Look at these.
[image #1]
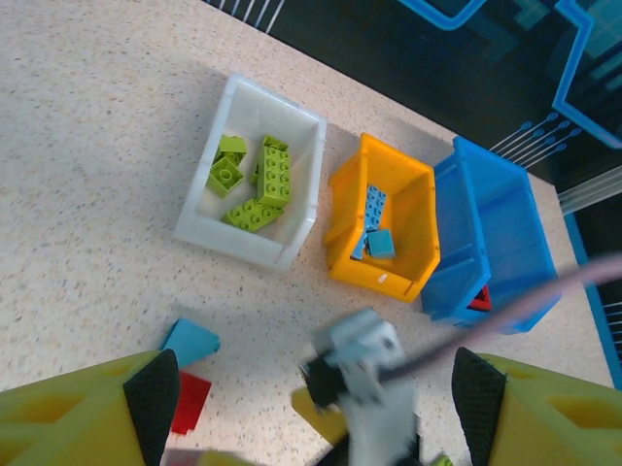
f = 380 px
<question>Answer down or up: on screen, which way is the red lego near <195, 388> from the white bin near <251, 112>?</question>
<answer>down</answer>
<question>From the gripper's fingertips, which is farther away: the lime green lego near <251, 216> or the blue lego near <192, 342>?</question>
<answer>the lime green lego</answer>
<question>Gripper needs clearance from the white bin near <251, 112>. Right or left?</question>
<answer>right</answer>
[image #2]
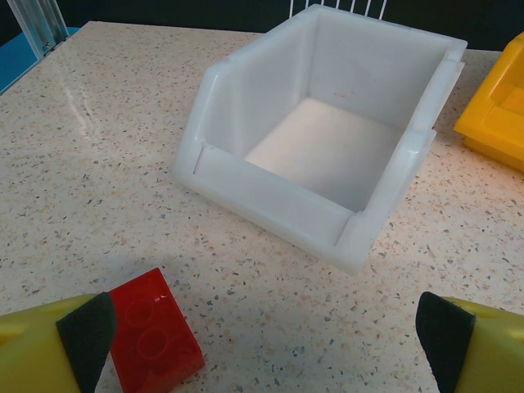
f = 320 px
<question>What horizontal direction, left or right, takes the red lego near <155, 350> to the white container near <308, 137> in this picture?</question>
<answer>right</answer>
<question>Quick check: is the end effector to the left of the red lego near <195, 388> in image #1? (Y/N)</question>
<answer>N</answer>
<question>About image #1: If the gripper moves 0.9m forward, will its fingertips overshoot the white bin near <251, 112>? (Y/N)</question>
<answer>Y</answer>
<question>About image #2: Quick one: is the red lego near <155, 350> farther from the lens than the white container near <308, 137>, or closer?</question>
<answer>closer</answer>
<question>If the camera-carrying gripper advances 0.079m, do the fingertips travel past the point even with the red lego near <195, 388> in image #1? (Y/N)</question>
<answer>N</answer>
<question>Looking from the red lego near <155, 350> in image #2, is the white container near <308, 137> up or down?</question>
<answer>up</answer>
